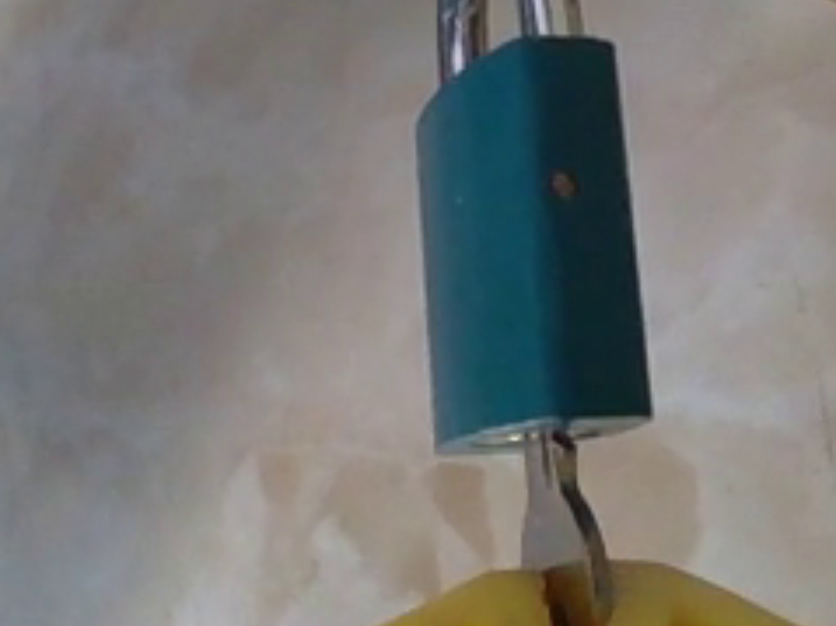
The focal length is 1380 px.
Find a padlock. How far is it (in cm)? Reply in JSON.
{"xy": [522, 138], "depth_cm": 8.6}
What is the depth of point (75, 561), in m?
0.215
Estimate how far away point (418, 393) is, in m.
0.168
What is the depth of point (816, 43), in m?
0.141
